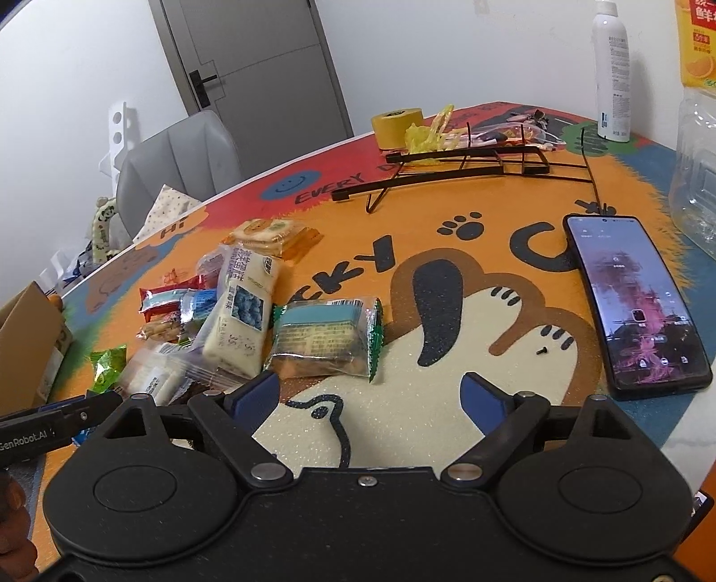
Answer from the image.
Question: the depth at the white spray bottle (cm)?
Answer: 29.9 centimetres.

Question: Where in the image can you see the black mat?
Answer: This image doesn't seem to have a black mat in it.

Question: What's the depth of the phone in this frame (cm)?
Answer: 15.8 centimetres.

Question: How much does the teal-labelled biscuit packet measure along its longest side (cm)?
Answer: 6.9 centimetres.

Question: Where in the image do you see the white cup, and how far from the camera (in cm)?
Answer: I don't see any white cup in this image.

